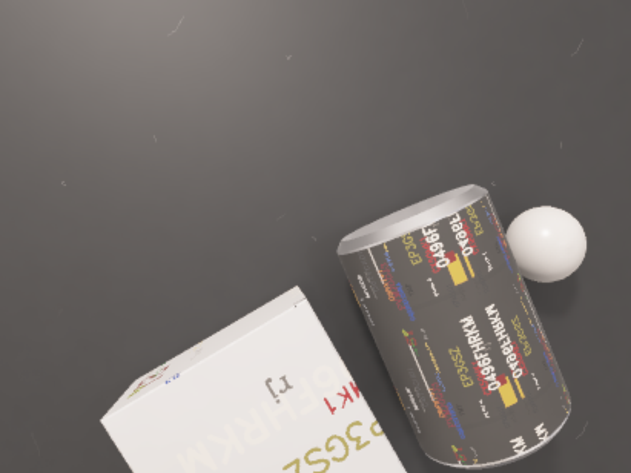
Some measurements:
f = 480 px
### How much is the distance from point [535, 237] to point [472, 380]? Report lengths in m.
0.08

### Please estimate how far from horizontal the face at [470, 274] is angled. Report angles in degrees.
6

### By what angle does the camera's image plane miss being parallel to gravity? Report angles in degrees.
84

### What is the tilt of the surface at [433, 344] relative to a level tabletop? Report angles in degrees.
33

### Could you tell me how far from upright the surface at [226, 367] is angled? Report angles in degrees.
90

